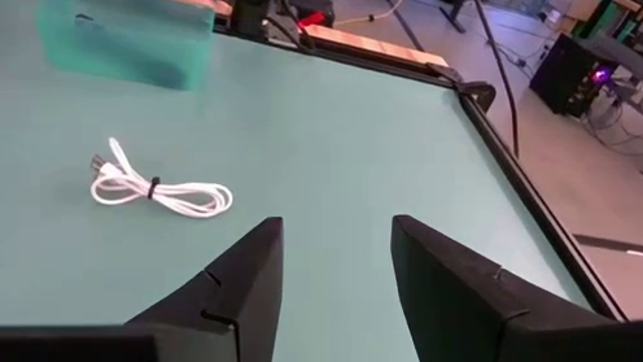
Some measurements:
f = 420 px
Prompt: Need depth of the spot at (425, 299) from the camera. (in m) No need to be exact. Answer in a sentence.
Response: In this image, the depth of the spot at (425, 299) is roughly 0.09 m.

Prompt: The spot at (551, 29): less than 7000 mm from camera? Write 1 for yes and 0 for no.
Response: 1

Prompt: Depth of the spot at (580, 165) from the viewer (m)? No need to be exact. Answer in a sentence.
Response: Relative to the camera, the spot at (580, 165) sits at a depth of 2.64 m.

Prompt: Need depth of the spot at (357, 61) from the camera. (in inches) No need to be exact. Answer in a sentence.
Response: The z-distance from the camera to the spot at (357, 61) is 27 in.

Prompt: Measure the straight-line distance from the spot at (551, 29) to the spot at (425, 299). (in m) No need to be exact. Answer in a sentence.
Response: The spot at (551, 29) and the spot at (425, 299) sit about 5.18 m from each other.

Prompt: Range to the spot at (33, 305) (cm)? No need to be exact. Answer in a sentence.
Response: From the viewpoint of this photo, the spot at (33, 305) is 26 cm away.

